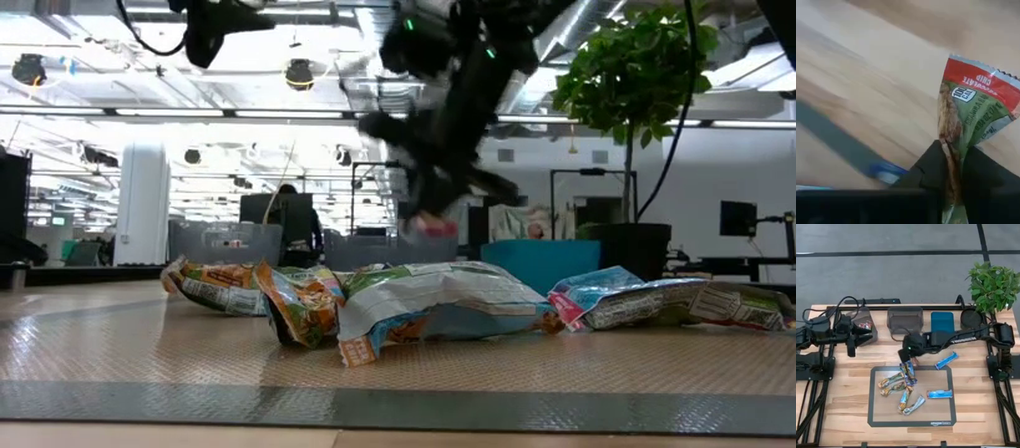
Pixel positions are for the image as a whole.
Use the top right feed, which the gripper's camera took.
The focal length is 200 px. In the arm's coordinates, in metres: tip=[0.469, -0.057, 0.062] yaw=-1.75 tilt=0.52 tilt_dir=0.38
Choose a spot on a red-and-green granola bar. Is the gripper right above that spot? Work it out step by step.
Red-and-green granola bar: pixel (979, 106)
Spot straight below the gripper: (966, 140)
Offset right in the image ~ 0.017 m
Offset up in the image ~ 0.020 m
Image right, in the arm's axes = (cos(yaw), sin(yaw)) = (cos(-1.75), sin(-1.75)) = (-0.178, -0.984)
Image up, in the arm's axes = (-sin(yaw), cos(yaw)) = (0.984, -0.178)
Move = offset right * image right + offset up * image up = 0.017 * (-0.178, -0.984) + 0.020 * (0.984, -0.178) = (0.017, -0.020) m
Goal = tip + move = (0.469, -0.057) + (0.017, -0.020) = (0.486, -0.077) m
Distance to move = sqrt(0.017**2 + (-0.020)**2) = 0.026 m
Lined up (within 0.02 m)? 0.026 >= 0.02, so no
